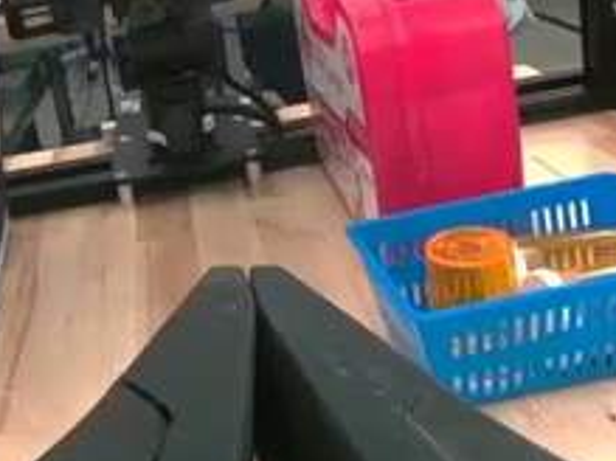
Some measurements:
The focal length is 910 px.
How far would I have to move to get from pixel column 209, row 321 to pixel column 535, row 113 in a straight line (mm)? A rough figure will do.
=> 742
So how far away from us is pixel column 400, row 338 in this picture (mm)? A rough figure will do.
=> 451
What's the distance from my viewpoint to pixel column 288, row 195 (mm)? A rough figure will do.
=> 711
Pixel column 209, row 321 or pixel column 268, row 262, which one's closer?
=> pixel column 209, row 321
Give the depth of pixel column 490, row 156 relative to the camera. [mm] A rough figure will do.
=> 525
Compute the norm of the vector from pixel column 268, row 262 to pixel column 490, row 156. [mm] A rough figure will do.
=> 163
